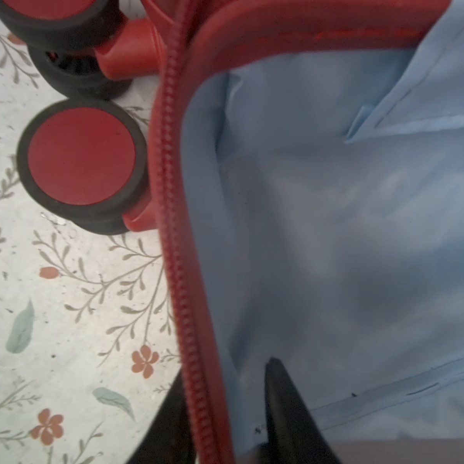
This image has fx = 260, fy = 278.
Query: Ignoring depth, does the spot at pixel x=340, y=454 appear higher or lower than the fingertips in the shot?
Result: lower
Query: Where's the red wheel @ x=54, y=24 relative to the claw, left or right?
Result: left
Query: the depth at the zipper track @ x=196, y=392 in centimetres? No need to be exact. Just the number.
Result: 6
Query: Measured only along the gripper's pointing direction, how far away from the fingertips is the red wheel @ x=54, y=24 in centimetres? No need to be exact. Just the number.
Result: 8
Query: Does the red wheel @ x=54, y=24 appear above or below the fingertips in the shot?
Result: above
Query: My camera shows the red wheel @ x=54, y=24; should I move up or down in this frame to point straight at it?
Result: up
